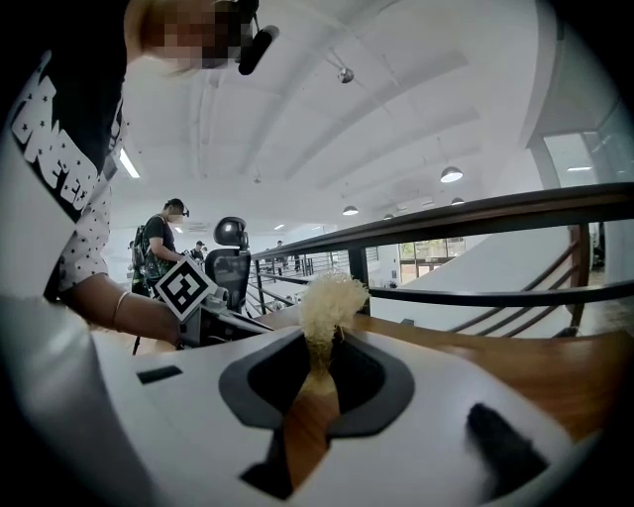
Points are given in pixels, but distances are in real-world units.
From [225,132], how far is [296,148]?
1855 mm

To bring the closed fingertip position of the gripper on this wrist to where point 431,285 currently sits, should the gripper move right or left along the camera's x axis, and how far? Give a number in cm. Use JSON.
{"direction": "right", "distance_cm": 135.7}

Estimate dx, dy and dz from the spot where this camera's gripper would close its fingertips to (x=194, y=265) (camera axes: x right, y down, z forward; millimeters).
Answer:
(-164, -35, 60)

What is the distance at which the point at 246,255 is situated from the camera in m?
1.027

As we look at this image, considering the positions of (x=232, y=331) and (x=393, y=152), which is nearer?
(x=232, y=331)

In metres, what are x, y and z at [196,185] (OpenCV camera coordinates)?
(-3.630, -1.964, 3.391)

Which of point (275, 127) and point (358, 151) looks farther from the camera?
point (358, 151)

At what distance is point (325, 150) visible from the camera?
3662mm

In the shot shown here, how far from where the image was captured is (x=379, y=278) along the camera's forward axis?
8.571m

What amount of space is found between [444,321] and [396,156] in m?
4.534

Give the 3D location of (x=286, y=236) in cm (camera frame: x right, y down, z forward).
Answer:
(-145.2, -70.7, 623.8)

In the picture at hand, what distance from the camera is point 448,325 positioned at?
132.1cm

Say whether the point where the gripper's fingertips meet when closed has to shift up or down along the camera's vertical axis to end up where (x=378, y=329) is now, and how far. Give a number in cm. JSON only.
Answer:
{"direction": "down", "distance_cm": 14.5}

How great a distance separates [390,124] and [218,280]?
4.380 meters

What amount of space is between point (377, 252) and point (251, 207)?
708.4cm

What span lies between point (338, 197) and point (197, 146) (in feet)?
17.197

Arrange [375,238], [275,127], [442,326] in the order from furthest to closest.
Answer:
[275,127] → [442,326] → [375,238]

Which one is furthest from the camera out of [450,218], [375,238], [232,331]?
[375,238]

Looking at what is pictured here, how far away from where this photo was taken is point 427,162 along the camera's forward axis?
3818mm

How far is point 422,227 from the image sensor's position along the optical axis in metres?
0.349

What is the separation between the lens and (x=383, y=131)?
2947mm

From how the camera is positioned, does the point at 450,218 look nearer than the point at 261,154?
Yes

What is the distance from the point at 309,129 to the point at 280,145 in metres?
0.876

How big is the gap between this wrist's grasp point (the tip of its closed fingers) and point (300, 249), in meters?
0.740

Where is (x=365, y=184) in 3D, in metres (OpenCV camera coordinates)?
(1.779, -2.745, 5.570)

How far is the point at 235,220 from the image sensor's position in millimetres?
863

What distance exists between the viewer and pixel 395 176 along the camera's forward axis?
15.522 feet
